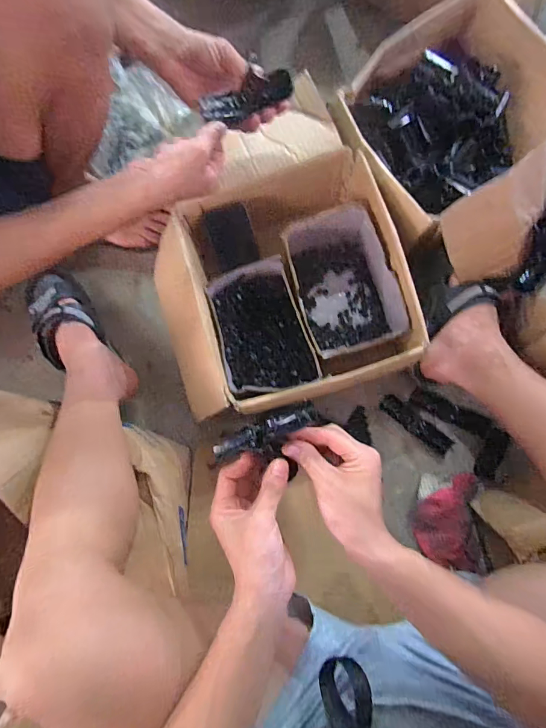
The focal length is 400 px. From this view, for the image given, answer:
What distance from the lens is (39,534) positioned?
42.6cm

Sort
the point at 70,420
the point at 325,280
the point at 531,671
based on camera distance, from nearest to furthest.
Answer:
the point at 531,671, the point at 70,420, the point at 325,280

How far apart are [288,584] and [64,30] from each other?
0.516 m

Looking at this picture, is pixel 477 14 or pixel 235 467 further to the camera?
pixel 477 14

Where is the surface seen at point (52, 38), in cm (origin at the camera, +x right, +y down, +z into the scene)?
(-17.6, -25.9, 31.7)

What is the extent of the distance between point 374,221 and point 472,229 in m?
0.136

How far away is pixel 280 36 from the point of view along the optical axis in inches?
30.90

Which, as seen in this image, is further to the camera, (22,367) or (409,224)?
(22,367)

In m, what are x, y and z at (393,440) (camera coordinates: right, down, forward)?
(0.195, 0.124, 0.648)

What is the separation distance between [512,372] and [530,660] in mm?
337

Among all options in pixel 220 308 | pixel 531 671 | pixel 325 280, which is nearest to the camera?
pixel 531 671

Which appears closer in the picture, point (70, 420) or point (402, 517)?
point (70, 420)

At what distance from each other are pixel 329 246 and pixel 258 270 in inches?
5.91

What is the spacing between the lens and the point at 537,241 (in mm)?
567

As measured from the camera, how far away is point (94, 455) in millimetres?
526

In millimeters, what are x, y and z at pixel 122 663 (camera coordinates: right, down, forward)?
(-136, 269, 359)

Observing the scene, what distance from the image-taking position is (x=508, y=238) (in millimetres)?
552

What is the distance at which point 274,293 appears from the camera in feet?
2.060

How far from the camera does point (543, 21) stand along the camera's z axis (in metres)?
0.754

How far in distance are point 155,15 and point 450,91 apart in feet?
1.398

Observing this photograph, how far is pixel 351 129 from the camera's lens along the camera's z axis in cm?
61.1

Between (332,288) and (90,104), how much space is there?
426 millimetres

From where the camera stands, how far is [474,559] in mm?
609
